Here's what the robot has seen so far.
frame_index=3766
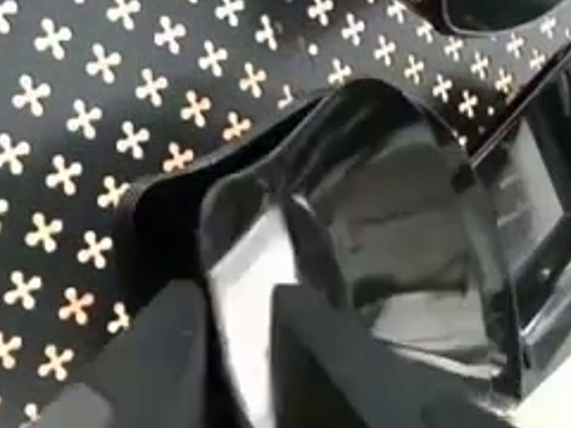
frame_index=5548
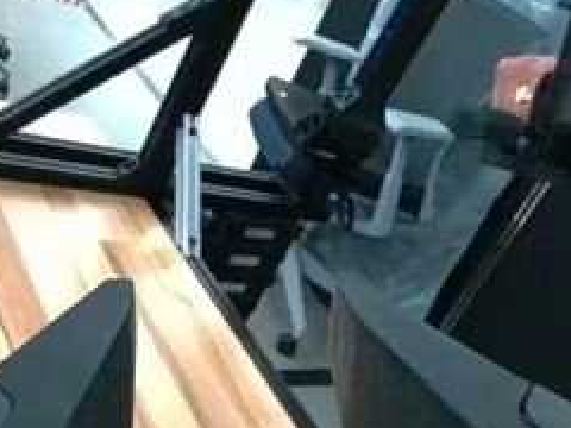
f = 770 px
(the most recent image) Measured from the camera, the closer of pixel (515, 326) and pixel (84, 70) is pixel (84, 70).
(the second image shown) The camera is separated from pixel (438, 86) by ninety-four inches.
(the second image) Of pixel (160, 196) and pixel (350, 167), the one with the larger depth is pixel (350, 167).
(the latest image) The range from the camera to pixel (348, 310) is four inches.
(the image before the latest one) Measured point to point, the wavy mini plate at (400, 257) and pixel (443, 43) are three inches apart.
